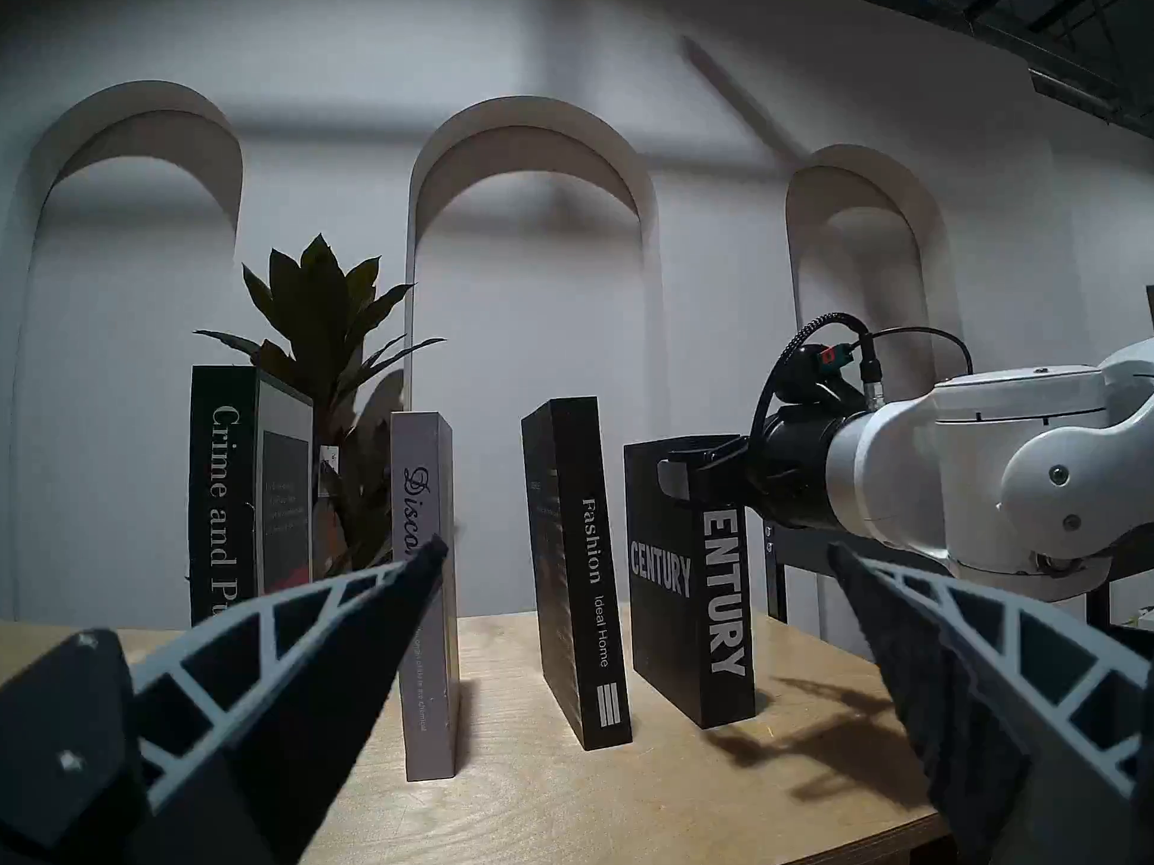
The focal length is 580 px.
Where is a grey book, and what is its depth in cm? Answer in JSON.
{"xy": [420, 433], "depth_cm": 37.2}
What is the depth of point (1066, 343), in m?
2.430
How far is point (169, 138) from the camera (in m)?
1.648
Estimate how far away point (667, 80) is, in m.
2.019
